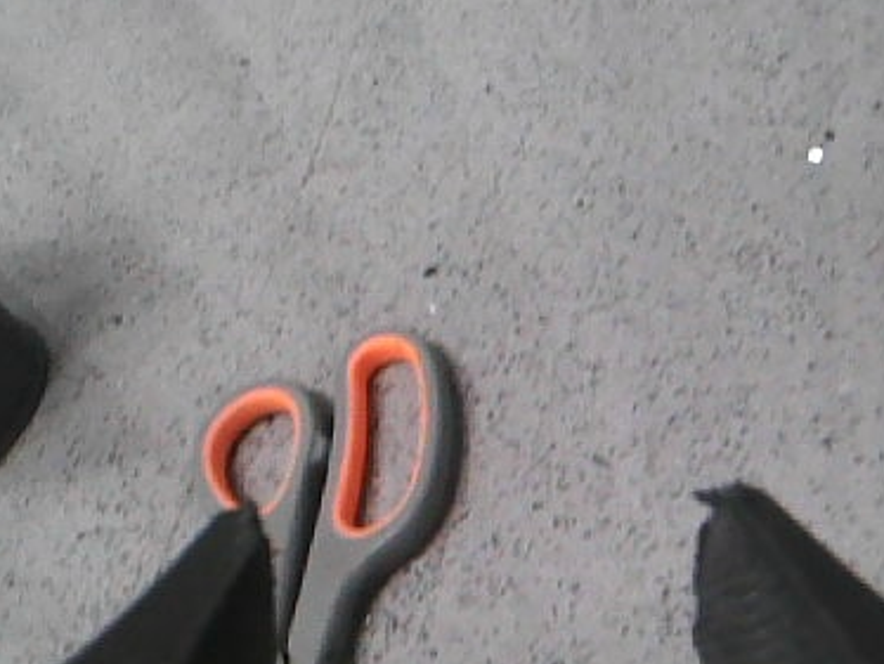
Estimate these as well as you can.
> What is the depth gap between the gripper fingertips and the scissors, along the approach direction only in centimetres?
15.1
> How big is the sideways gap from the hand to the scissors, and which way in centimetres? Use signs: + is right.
-3.9
